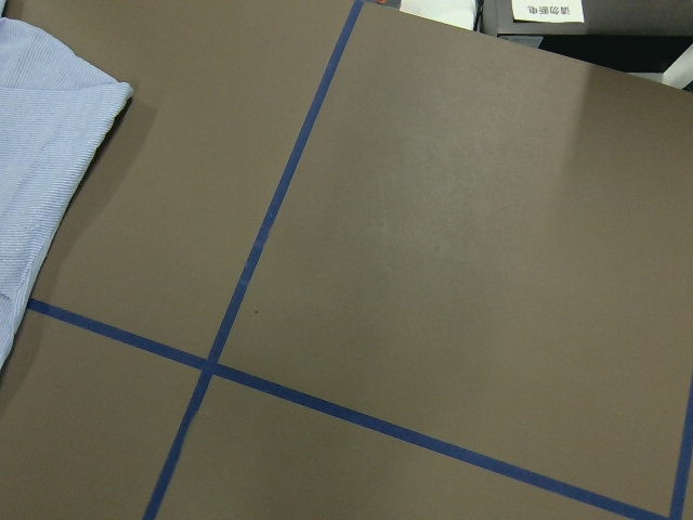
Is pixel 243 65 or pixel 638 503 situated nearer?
pixel 638 503

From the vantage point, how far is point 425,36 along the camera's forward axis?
517 mm

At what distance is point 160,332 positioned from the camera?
1.437 feet

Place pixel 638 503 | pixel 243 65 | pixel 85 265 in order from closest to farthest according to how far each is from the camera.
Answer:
pixel 638 503 < pixel 85 265 < pixel 243 65

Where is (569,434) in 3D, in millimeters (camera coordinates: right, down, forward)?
(184, 147, 416)

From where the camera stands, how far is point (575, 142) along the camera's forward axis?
1.594ft

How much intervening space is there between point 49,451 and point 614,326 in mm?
492

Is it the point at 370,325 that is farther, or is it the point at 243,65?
the point at 243,65

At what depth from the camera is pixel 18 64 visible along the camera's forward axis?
0.506 metres

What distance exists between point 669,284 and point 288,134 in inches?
14.88

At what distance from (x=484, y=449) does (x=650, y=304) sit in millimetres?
197

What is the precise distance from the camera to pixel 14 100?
49.7 centimetres

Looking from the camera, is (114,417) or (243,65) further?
(243,65)

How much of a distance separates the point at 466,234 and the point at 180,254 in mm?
262

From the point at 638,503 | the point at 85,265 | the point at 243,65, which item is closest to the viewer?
the point at 638,503

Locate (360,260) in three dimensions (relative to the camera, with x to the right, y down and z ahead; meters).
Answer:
(0.011, 0.002, 0.455)

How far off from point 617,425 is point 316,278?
0.283 meters

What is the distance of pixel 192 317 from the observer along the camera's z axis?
1.448 feet

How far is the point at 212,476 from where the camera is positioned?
1.338 feet

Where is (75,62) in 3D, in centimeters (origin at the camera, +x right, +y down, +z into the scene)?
(-27.7, -19.9, 50.7)

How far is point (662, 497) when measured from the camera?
40.3cm

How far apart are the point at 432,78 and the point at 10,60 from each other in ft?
1.410

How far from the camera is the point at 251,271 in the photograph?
1.485 ft
